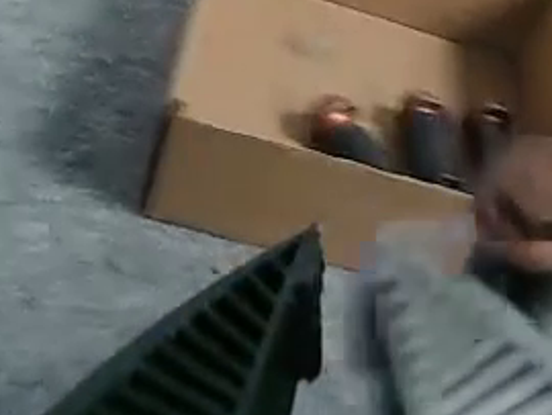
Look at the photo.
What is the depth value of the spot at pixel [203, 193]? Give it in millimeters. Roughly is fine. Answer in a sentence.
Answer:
It's about 292 mm away.
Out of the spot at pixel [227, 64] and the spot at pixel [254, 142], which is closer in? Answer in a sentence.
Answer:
It's the spot at pixel [254, 142].
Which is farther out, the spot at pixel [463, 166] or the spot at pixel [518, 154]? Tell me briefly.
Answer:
Probably the spot at pixel [463, 166].
